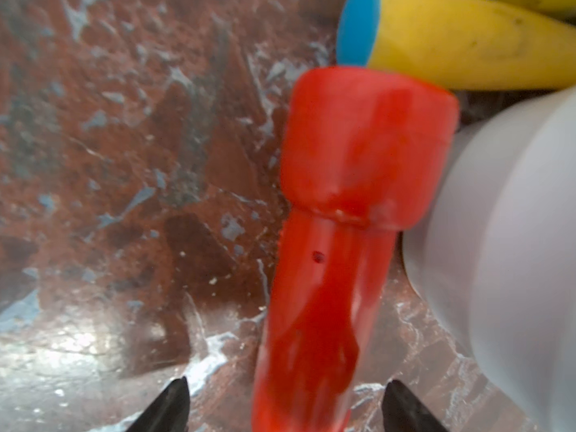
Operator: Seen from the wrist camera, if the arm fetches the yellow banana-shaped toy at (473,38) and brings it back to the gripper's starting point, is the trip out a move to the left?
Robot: No
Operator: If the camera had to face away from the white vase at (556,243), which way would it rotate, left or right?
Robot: Left
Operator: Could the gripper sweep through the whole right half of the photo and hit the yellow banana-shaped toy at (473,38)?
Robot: Yes
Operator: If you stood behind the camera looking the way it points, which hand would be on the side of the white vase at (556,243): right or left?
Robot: Right
